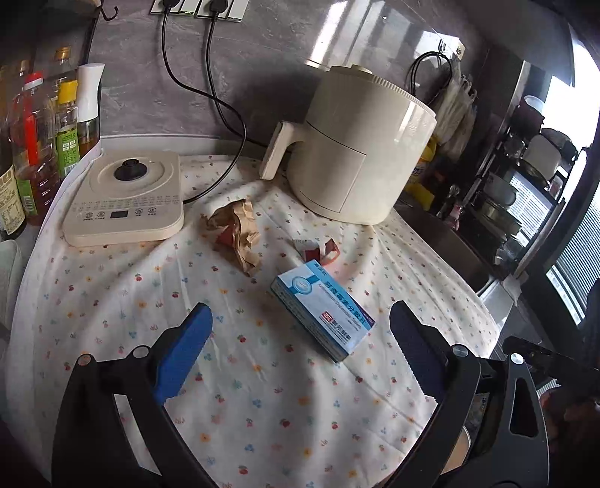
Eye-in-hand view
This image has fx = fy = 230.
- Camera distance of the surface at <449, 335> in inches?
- 10.9 inches
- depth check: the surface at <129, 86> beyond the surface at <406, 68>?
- No
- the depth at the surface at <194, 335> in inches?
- 3.4 inches
